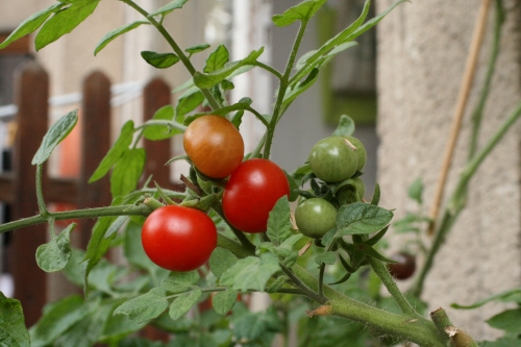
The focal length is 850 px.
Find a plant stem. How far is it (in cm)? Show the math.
Position in the image: (377, 315)
Endpoints: (292, 269), (444, 346)
Apparent span = sqrt((444 - 292)**2 + (346 - 269)**2) = 170 px
Physical span ~ 8.2 cm
Distance from the camera = focal length * physical span / apparent span = 850 * 8.2 / 170 = 41.0 cm
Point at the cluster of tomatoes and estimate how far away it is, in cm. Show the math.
Position in the image: (238, 198)
Endpoints: (163, 267), (242, 138)
Apparent span = sqrt((242 - 163)**2 + (267 - 138)**2) = 151 px
Physical span ~ 7.1 cm
Distance from the camera = focal length * physical span / apparent span = 850 * 7.1 / 151 = 40.0 cm
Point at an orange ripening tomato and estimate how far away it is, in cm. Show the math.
Position in the image: (214, 146)
Endpoints: (196, 119), (231, 171)
Apparent span = sqrt((231 - 196)**2 + (171 - 119)**2) = 63 px
Physical span ~ 2.9 cm
Distance from the camera = focal length * physical span / apparent span = 850 * 2.9 / 63 = 39.1 cm
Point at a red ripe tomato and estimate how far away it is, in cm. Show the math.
Position in the image: (178, 238)
Endpoints: (141, 234), (216, 242)
Apparent span = sqrt((216 - 141)**2 + (242 - 234)**2) = 75 px
Physical span ~ 3.5 cm
Distance from the camera = focal length * physical span / apparent span = 850 * 3.5 / 75 = 39.7 cm
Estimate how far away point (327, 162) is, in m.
0.395
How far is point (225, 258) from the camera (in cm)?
42.1
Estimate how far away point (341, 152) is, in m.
0.394
